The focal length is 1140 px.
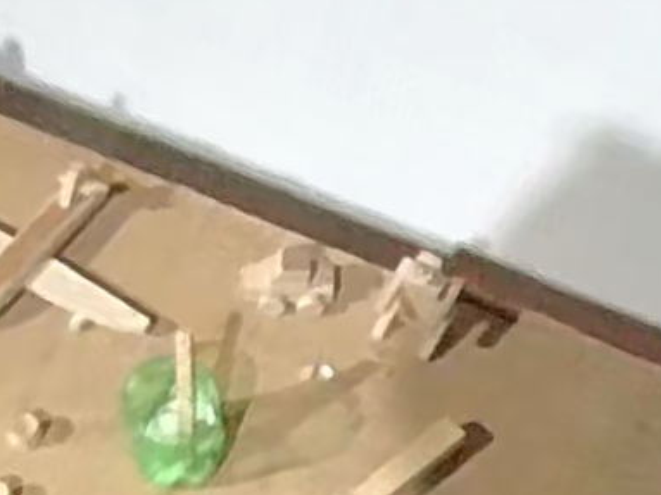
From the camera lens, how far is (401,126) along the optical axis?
4.297 ft

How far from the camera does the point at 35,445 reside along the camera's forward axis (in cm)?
71.1

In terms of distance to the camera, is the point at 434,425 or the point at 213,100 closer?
the point at 434,425

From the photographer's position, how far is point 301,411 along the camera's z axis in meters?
0.730

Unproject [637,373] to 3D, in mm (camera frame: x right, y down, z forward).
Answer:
(201, 82, 737)

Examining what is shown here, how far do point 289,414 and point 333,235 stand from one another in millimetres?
456

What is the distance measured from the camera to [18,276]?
0.767 meters

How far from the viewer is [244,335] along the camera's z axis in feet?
2.500

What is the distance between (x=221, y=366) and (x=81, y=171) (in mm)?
169

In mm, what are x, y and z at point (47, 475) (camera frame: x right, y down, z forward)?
(-174, 140, 703)

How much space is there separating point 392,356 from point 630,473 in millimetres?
169

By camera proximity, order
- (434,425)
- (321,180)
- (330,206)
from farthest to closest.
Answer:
(321,180)
(330,206)
(434,425)

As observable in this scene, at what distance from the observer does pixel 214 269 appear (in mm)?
796

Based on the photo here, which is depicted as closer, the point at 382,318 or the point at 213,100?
the point at 382,318

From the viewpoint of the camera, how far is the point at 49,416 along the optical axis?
0.725 meters

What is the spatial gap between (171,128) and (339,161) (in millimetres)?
194

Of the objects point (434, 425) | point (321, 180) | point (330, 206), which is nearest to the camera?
point (434, 425)

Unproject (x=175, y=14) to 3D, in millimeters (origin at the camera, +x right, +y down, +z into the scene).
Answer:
(-171, -256, 1256)

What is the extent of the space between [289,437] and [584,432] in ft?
0.612

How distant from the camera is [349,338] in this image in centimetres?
76.0

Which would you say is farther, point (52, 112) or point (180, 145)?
point (52, 112)

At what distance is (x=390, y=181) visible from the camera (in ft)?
4.377

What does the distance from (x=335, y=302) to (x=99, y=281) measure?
0.533ft
